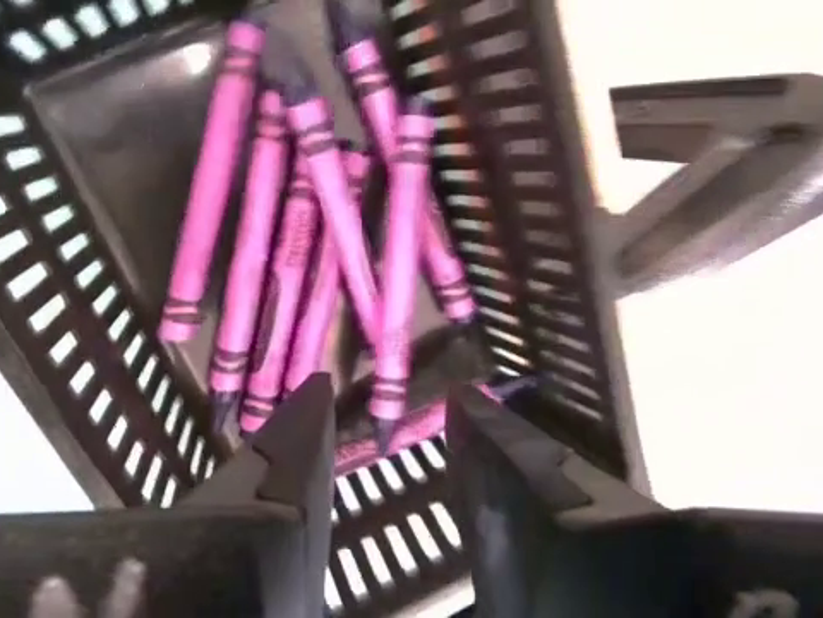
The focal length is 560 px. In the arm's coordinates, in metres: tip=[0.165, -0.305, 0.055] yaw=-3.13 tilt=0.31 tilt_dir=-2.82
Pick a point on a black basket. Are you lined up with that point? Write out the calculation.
Black basket: at (19, 102)
Where the gripper would land: (329, 337)
Error right in the image: about -0.069 m
Error up in the image: about 0.060 m
Image right, in the arm's axes = (cos(yaw), sin(yaw)) = (cos(-3.13), sin(-3.13)) = (-1.000, -0.012)
Image up, in the arm's axes = (-sin(yaw), cos(yaw)) = (0.012, -1.000)
Move = error right * image right + error up * image up = -0.069 * (-1.000, -0.012) + 0.060 * (0.012, -1.000) = (0.070, -0.059) m
Target = tip + move = (0.165, -0.305) + (0.070, -0.059) = (0.235, -0.364) m
Distance to move = sqrt(0.070^2 + (-0.059)^2) = 0.092 m
Lined up (within 0.02 m)? 0.092 >= 0.02, so no
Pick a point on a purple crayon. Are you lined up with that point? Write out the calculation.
Purple crayon: at (271, 148)
Where the gripper would land: (329, 337)
Error right in the image: about -0.015 m
Error up in the image: about 0.050 m
Image right, in the arm's axes = (cos(yaw), sin(yaw)) = (cos(-3.13), sin(-3.13)) = (-1.000, -0.012)
Image up, in the arm's axes = (-sin(yaw), cos(yaw)) = (0.012, -1.000)
Move = error right * image right + error up * image up = -0.015 * (-1.000, -0.012) + 0.050 * (0.012, -1.000) = (0.016, -0.050) m
Target = tip + move = (0.165, -0.305) + (0.016, -0.050) = (0.181, -0.355) m
Distance to move = sqrt(0.016^2 + (-0.050)^2) = 0.052 m
Lined up (within 0.02 m)? 0.052 >= 0.02, so no
